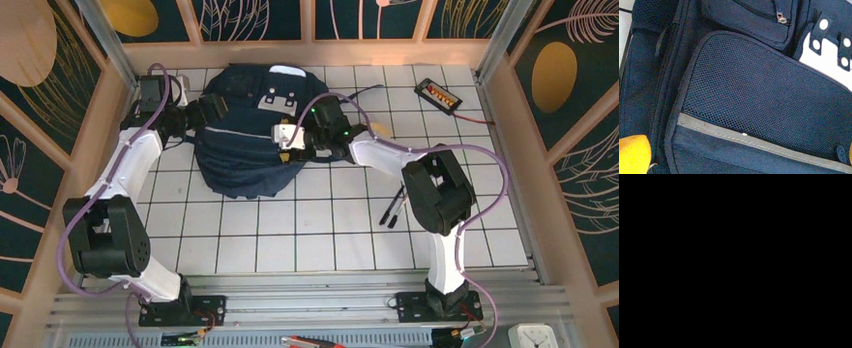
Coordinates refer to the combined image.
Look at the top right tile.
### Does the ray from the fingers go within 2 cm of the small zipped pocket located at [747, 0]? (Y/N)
N.

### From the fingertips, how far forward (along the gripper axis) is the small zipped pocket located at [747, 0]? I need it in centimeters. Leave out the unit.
19.8

